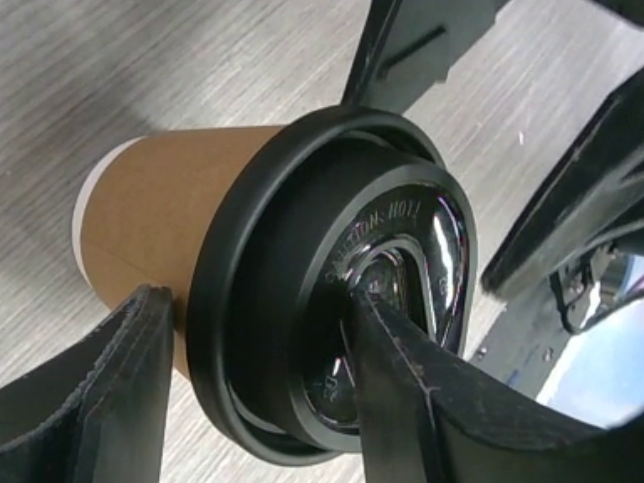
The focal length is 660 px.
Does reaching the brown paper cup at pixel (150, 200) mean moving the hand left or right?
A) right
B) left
B

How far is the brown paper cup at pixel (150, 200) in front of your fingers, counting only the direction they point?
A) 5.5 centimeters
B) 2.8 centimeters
B

